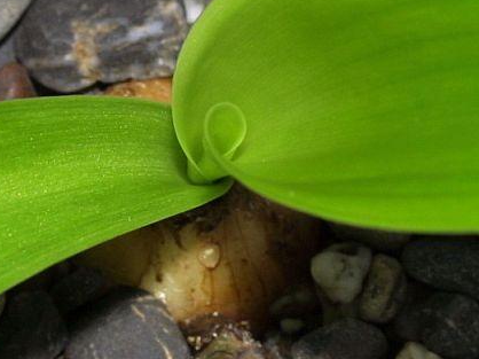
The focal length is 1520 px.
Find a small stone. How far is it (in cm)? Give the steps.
Pixel: (103, 29)
Edges: (16, 49), (183, 10)
Size in pixels = √((183 - 16)² + (49 - 10)²) = 171 px
True size ≈ 2.2 cm
Depth = focal length · true size / size in pixels = 1520 · 2.2 / 171 = 19.6 cm
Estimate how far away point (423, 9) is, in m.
0.152
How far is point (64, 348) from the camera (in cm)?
18.5
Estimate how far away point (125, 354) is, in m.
0.181
